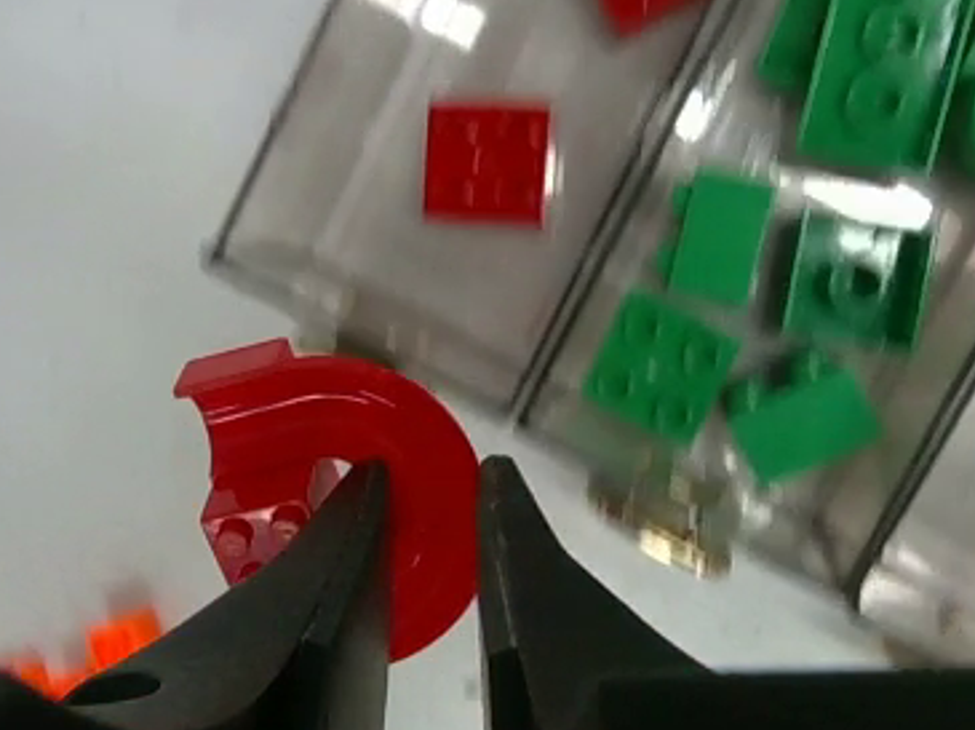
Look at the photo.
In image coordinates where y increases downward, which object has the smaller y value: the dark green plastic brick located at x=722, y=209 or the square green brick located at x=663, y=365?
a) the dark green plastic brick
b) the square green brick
a) the dark green plastic brick
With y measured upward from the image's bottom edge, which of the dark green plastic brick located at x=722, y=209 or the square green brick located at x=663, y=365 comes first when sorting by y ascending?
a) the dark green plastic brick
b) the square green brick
b) the square green brick
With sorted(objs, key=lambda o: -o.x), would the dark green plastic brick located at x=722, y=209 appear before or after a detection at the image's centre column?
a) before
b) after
a) before
